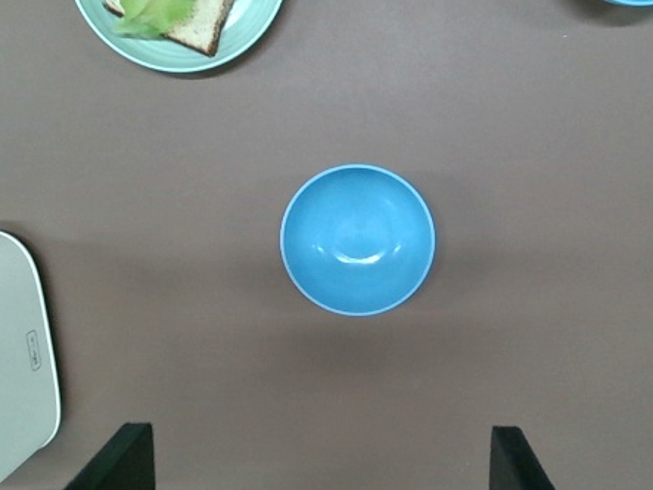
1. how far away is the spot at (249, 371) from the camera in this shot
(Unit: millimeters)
Looks like 589 millimeters.
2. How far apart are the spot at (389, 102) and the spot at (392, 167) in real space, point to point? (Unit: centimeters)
Somewhere around 6.1 centimeters.
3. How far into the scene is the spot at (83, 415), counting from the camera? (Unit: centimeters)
About 61.6 centimeters.
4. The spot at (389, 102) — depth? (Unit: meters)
It's roughly 0.527 meters from the lens.
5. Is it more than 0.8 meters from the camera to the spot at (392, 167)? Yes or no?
No.
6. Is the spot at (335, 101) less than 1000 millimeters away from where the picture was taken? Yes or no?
Yes.
